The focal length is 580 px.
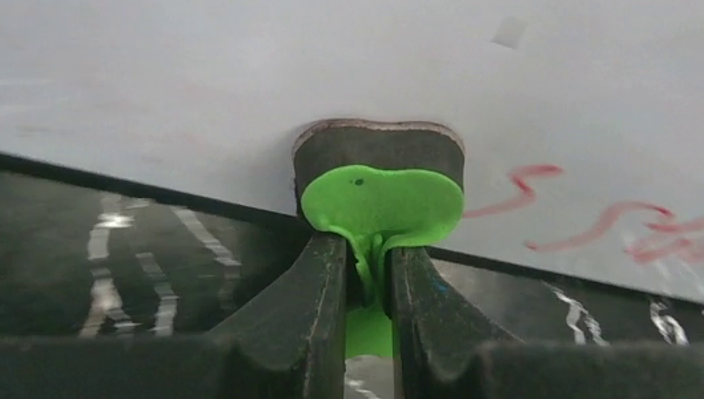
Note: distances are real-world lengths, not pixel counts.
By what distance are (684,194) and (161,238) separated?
137 millimetres

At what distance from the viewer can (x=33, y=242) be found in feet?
0.473

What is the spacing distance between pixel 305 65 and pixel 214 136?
0.099ft

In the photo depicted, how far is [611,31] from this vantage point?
101 mm

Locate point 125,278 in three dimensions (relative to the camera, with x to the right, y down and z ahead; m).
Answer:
(-0.058, 0.020, 0.151)

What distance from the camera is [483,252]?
171mm

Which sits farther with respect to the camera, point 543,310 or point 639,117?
point 543,310

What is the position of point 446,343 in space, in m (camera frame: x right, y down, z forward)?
(0.012, 0.019, 0.075)

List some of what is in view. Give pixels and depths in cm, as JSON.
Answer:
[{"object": "green-handled eraser", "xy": [379, 194], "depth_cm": 12.1}, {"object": "red writing", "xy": [675, 240], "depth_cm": 16.5}]

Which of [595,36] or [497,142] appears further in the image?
[497,142]

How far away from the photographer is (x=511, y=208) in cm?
15.0

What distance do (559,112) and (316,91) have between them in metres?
0.051

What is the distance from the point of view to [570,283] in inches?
7.78

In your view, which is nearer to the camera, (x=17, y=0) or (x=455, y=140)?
(x=17, y=0)

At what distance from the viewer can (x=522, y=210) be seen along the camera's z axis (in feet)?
0.496

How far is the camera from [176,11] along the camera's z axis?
0.101 m

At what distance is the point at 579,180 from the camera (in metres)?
0.139

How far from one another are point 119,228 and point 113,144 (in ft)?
0.090
